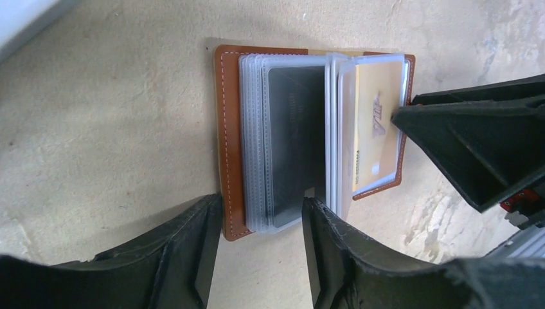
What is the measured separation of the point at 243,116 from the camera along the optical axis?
13.4 cm

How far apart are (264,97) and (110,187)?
8.1 centimetres

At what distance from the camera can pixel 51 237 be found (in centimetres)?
11.6

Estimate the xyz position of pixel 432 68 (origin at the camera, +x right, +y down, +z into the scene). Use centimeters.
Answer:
(12.9, -7.3, 22.6)

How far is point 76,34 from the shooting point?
105 millimetres

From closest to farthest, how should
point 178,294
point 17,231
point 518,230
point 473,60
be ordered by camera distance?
point 178,294 → point 17,231 → point 473,60 → point 518,230

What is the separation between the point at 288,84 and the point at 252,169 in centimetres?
4.6

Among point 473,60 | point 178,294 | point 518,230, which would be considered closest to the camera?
point 178,294

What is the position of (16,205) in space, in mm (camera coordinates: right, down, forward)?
(-103, 19, 108)

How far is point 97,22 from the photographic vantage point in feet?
0.351

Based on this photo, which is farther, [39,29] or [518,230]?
[518,230]

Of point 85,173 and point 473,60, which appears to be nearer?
point 85,173

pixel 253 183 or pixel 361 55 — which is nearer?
pixel 253 183

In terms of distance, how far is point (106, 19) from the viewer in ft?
0.356

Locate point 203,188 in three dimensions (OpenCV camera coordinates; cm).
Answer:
(-3.9, 1.7, 14.7)

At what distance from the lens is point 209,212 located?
0.119 meters

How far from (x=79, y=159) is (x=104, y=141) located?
1.2cm

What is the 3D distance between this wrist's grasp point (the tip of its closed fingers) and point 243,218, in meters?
0.014

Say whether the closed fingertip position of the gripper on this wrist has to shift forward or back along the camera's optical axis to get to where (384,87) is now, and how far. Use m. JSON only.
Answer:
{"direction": "forward", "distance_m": 0.033}

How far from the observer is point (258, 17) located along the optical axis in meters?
0.140

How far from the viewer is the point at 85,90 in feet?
0.362

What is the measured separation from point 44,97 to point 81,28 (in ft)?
0.099

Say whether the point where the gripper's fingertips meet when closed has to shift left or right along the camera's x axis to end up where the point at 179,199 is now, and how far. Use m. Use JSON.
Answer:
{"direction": "left", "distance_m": 0.042}

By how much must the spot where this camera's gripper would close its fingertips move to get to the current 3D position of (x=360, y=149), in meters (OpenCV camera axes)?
(0.062, -0.029, 0.030)

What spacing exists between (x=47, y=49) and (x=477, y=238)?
0.470 metres

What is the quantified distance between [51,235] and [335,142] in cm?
13.0

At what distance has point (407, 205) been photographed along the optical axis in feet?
0.844
